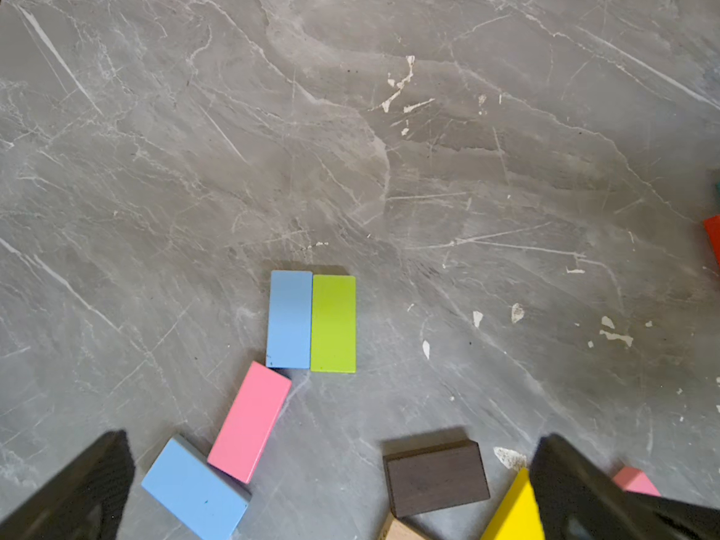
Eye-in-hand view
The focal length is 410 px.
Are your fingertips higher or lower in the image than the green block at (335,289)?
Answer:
lower
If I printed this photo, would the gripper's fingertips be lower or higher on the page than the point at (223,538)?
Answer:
higher
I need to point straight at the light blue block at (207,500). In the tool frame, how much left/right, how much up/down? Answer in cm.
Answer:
left 6.9 cm, then down 15.9 cm
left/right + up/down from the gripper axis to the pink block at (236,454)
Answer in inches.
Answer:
left 2.1 in, then down 5.6 in
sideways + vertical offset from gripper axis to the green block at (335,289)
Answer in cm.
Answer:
right 0.8 cm, then down 7.9 cm
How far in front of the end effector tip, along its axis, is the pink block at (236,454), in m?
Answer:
about 0.103 m
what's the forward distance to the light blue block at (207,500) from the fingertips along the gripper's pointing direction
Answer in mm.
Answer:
about 86 mm
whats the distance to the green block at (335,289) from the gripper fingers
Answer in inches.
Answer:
about 7.5 in
